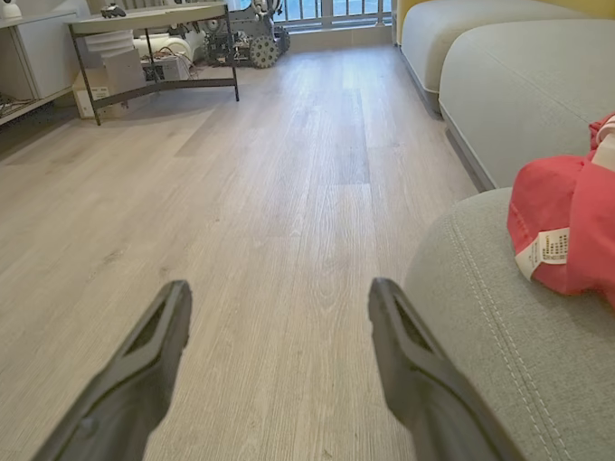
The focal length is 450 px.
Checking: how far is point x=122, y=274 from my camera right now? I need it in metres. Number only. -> 1.022
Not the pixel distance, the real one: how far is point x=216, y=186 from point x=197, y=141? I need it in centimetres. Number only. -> 49.2
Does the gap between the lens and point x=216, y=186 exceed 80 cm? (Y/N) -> Y
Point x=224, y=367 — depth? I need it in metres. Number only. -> 0.759
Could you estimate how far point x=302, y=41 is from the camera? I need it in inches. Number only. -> 136.5
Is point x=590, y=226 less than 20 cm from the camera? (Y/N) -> N
